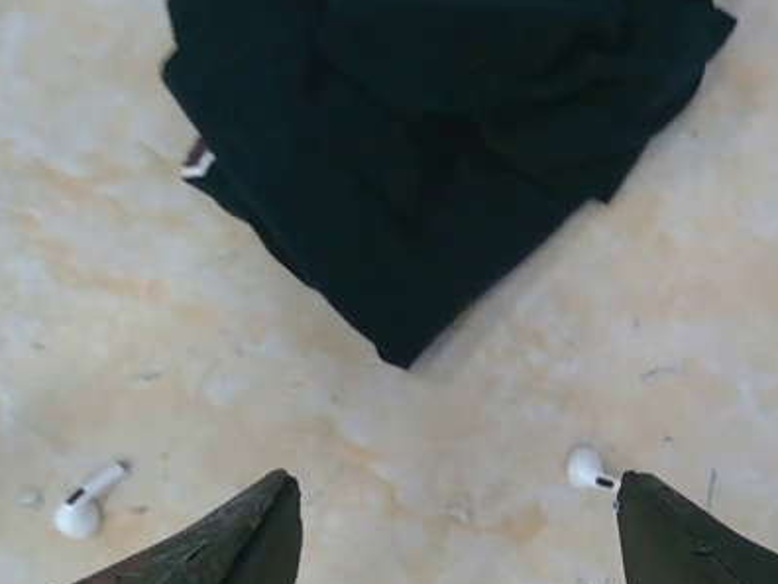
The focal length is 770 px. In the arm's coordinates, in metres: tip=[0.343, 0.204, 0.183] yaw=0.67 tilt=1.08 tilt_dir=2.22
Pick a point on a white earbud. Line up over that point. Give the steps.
White earbud: pixel (77, 516)
Going straight down, the gripper lands at: (453, 515)
Error right in the picture: about -0.144 m
Error up in the picture: about -0.002 m
Picture right, in the arm's axes = (cos(yaw), sin(yaw)) = (cos(0.67), sin(0.67)) = (0.784, 0.621)
Picture up, in the arm's axes = (-sin(yaw), cos(yaw)) = (-0.621, 0.784)
Move = error right * picture right + error up * picture up = -0.144 * (0.784, 0.621) + (-0.002) * (-0.621, 0.784) = (-0.112, -0.091) m
New position = tip + move = (0.343, 0.204) + (-0.112, -0.091) = (0.231, 0.113) m
Length of the move = sqrt((-0.112)^2 + (-0.091)^2) = 0.144 m
Lined up before the move (within 0.02 m)? 0.144 >= 0.02, so no
